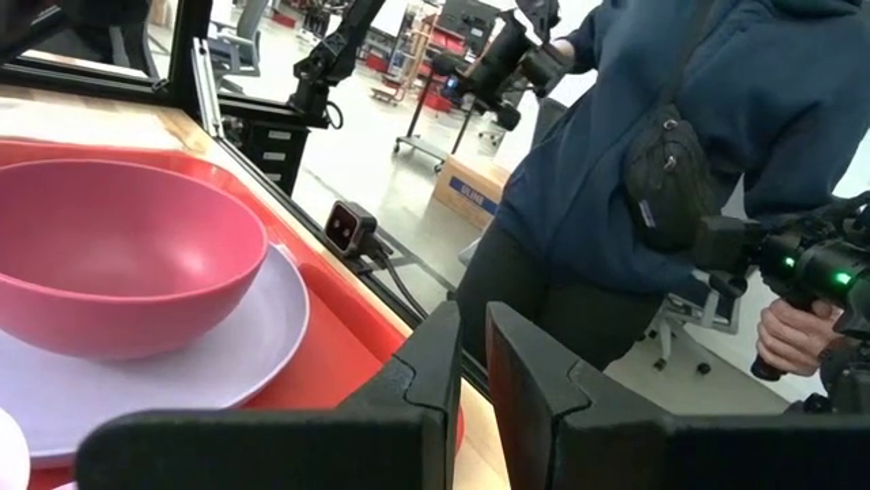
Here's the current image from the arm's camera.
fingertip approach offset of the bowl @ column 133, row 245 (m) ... 0.19
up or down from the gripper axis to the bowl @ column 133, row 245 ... down
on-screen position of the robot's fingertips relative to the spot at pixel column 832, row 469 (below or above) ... above
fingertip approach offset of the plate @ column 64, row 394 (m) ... 0.10
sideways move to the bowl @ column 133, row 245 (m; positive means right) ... -0.23
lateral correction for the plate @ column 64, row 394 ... left
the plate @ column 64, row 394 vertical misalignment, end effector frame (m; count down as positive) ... 0.10
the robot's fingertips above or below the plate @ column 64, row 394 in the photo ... above
